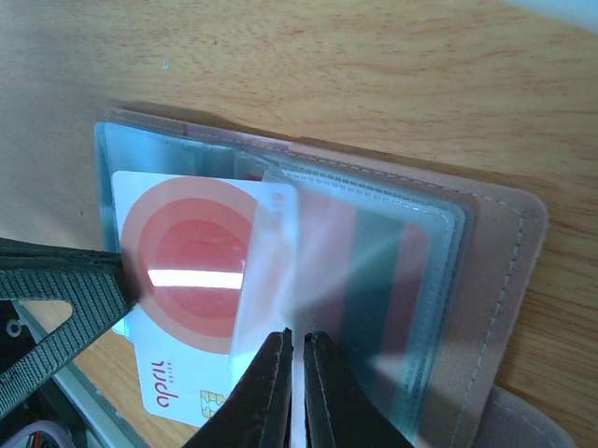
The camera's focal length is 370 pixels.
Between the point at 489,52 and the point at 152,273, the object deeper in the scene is the point at 152,273.
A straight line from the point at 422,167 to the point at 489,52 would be 2.3 centimetres long.
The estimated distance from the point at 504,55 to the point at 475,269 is 3.9 centimetres.
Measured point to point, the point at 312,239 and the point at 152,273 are 4.9 centimetres apart.
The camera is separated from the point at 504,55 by 6.3 centimetres.
